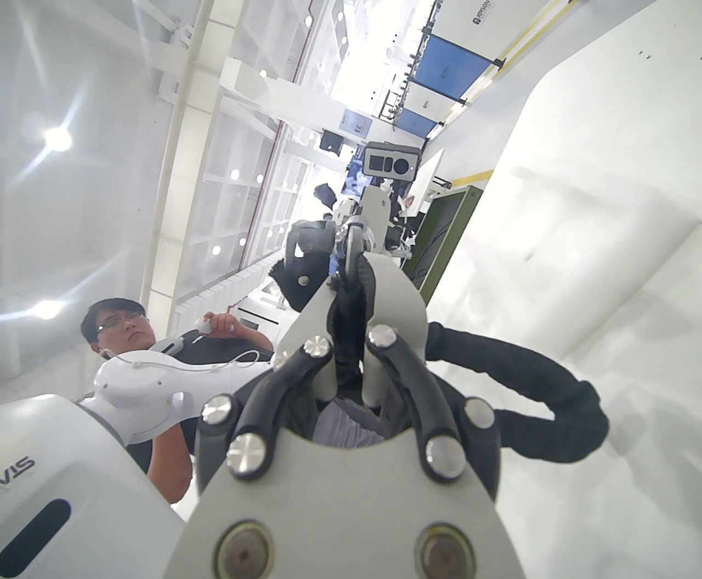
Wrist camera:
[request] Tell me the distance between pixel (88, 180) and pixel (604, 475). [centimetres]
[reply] 403
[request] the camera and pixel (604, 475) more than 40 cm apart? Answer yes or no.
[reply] No.
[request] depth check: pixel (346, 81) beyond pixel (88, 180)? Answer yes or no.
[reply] Yes.
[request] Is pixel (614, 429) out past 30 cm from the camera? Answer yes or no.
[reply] No.
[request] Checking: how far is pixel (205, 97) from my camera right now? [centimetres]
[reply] 317
